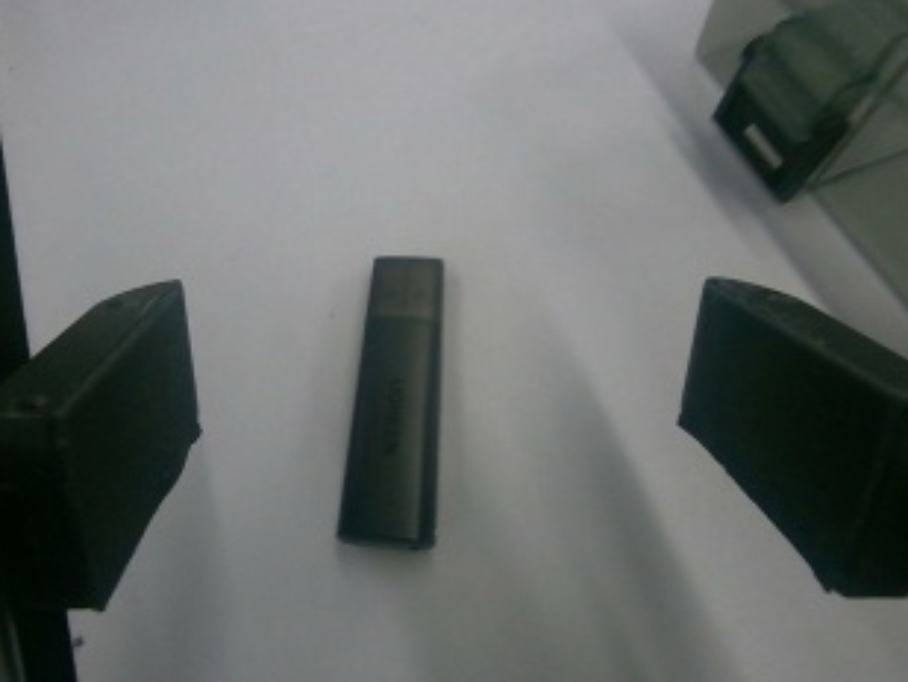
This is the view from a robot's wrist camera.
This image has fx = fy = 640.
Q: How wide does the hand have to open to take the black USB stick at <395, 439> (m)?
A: About 0.016 m.
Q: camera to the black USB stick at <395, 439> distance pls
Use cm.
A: About 12.3 cm from the camera.
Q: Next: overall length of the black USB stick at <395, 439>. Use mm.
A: Best guess, 60 mm.
